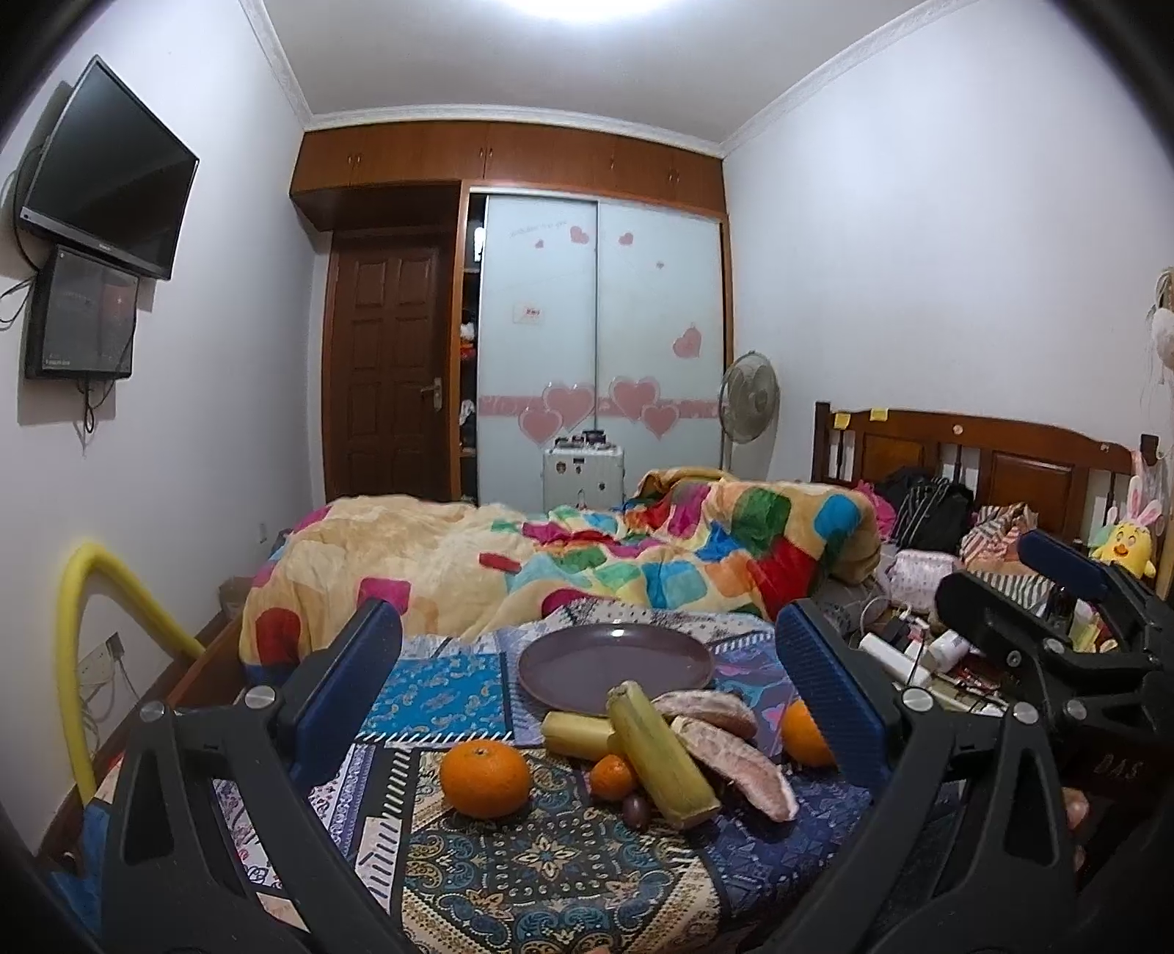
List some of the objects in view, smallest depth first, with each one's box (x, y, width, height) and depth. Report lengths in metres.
orange fruit: [439, 740, 92, 80]; 0.230 m
sugarcane piece: [608, 680, 113, 150]; 0.235 m
orange fruit: [589, 754, 49, 47]; 0.252 m
orange fruit: [780, 699, 55, 69]; 0.264 m
sugarcane piece: [541, 711, 72, 52]; 0.299 m
dark round plate: [518, 623, 196, 93]; 0.435 m
colorful blanket: [240, 469, 640, 211]; 1.043 m
electric fan: [718, 351, 61, 118]; 1.968 m

